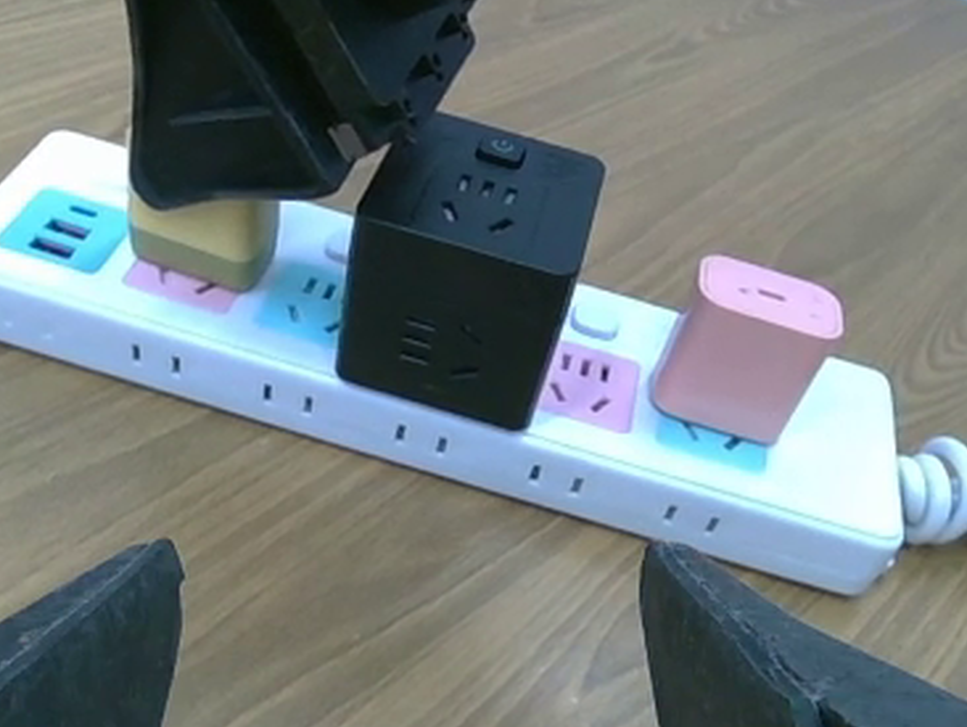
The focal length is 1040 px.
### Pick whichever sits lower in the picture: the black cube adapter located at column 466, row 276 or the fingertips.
the fingertips

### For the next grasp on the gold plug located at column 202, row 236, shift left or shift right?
left

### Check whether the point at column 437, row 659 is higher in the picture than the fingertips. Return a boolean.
false

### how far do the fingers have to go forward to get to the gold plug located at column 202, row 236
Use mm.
approximately 159 millimeters

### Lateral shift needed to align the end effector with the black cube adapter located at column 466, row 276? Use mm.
right by 10 millimeters

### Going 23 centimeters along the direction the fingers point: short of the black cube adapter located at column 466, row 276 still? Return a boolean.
false

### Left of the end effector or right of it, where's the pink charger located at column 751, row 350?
right

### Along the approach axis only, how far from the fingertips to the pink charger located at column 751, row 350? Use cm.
approximately 12.2 centimeters

